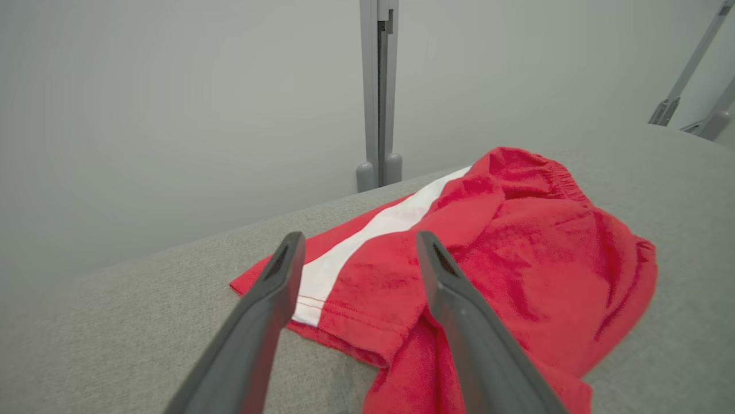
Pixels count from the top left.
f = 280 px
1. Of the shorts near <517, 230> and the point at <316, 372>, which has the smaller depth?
The point at <316, 372>
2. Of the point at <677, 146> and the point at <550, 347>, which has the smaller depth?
The point at <550, 347>
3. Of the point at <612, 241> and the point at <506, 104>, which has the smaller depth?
The point at <612, 241>
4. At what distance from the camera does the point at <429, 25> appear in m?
0.482 meters
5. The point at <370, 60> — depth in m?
0.483 meters
